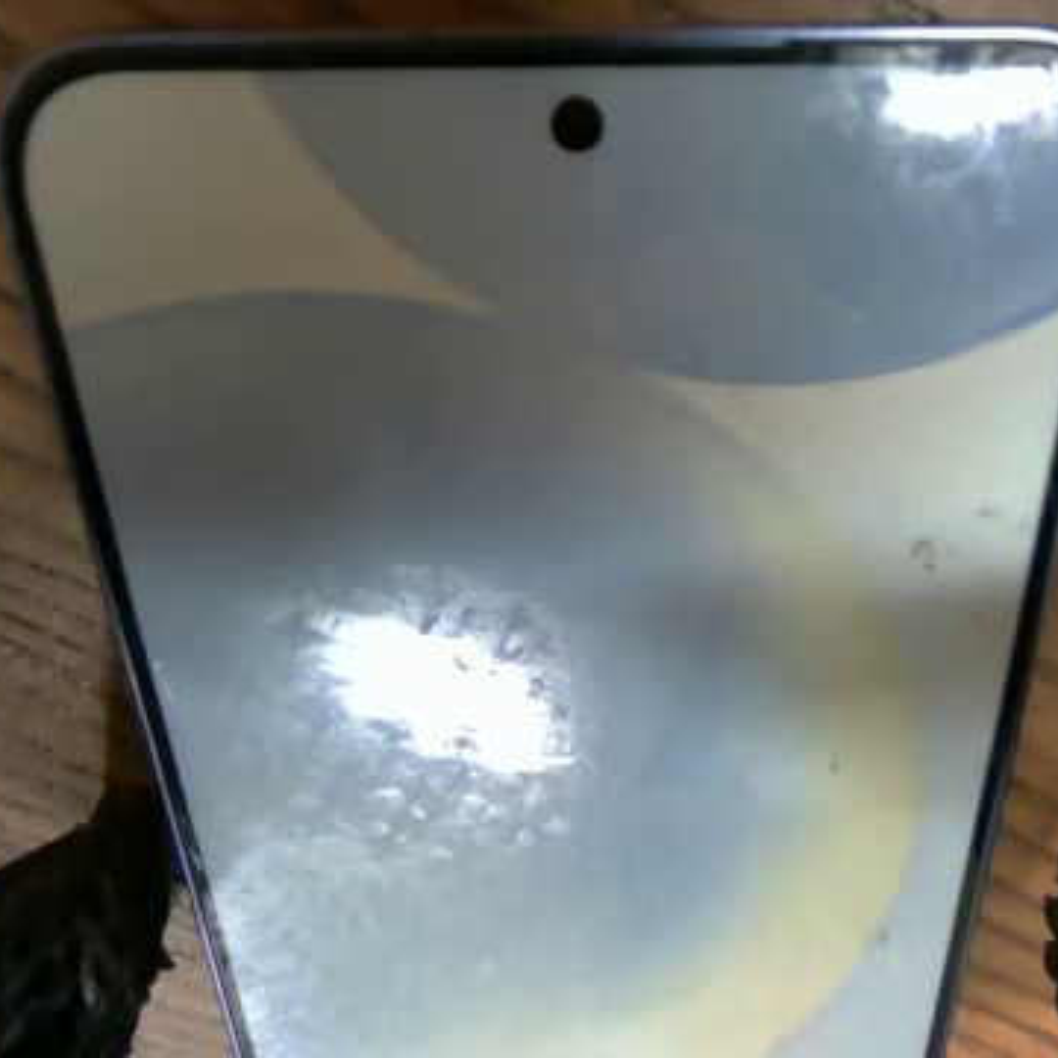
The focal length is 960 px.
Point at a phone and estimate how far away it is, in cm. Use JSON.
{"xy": [574, 336], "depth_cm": 7.1}
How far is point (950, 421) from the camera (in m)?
0.076
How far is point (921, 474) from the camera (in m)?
0.078
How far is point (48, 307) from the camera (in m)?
0.068
